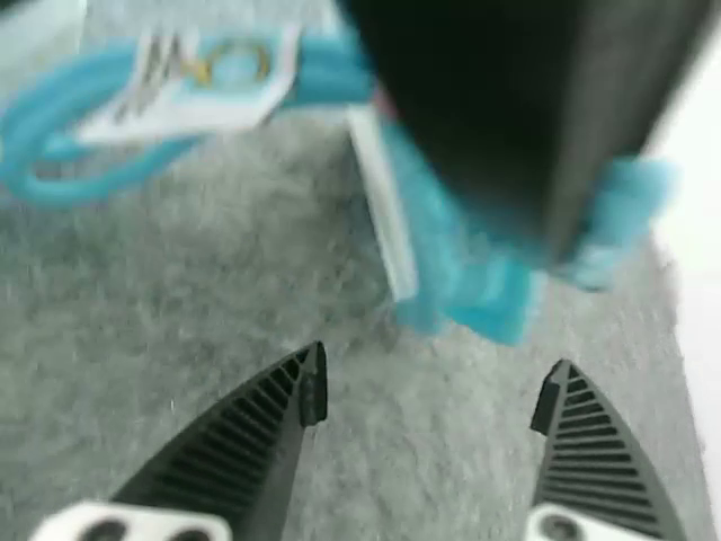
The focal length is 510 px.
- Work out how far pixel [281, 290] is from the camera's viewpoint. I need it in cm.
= 24.2
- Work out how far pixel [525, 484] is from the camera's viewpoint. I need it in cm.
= 29.7
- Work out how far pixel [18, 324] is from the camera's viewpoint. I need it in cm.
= 18.6
